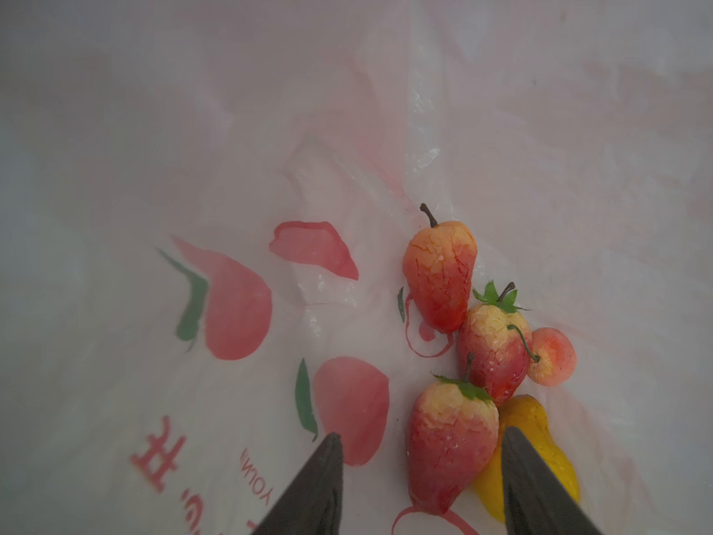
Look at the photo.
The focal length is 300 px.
> Given 0.1 m, is point <265, 65> nearer the camera than that? Return a boolean.
false
> Camera distance of point <500, 305> (m)? Leave out the unit.
0.215
> Estimate the camera's range to point <574, 166>. Give it in m. Leave out the unit.
0.267
> What distance separates point <224, 125> from the camera (m)? Leave out the unit.
0.196
> Point <75, 368> is how far from the camera (m)? Leave out the unit.
0.139
> In this image, is point <379, 514> over 0.08 m away from the camera? Return a boolean.
true
